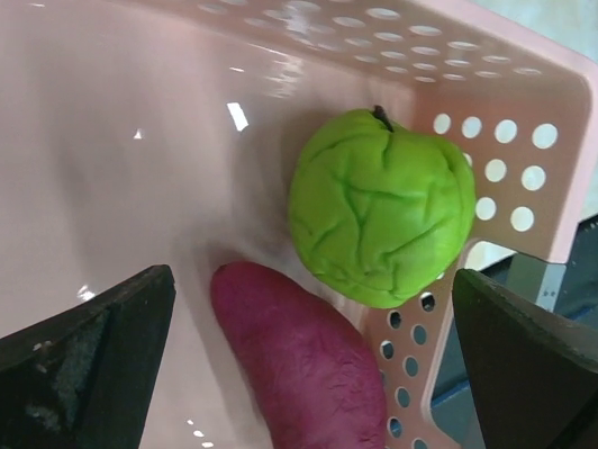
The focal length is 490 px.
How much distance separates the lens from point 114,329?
0.352ft

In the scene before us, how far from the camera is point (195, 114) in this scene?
174 mm

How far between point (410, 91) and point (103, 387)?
0.170 metres

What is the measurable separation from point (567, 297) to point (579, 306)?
0.054 feet

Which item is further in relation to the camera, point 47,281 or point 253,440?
point 253,440

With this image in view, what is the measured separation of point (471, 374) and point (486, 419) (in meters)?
0.013

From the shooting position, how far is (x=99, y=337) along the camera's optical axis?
3.96 inches

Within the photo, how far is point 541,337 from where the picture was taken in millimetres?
91

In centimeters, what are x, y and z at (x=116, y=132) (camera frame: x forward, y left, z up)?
(16.4, 6.1, 3.1)

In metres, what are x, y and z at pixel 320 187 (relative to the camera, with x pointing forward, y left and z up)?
(0.161, -0.007, 0.012)

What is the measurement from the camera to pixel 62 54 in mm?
151

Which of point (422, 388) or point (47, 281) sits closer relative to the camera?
point (47, 281)

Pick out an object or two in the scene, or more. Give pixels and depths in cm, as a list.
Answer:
- reddish sweet potato [308,376]: 17.6 cm
- green round fruit [381,208]: 15.3 cm
- pink basket [50,152]: 15.7 cm

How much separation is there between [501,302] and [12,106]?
0.490 ft

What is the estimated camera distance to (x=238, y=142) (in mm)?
184

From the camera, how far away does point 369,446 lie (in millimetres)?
187

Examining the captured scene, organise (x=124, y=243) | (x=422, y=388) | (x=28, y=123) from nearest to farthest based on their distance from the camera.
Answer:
(x=28, y=123)
(x=124, y=243)
(x=422, y=388)

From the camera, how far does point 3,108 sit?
14.8 centimetres
